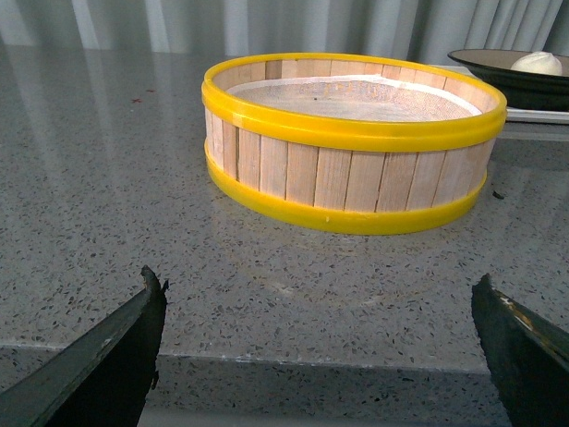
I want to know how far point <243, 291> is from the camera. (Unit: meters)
0.176 m

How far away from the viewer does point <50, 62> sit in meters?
0.639 m

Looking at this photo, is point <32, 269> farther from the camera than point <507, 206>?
no

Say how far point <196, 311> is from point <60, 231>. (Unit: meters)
0.105 m

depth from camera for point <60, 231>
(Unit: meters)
0.209 m

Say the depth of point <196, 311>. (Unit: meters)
0.164 m

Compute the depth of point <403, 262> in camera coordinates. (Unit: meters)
0.200 m

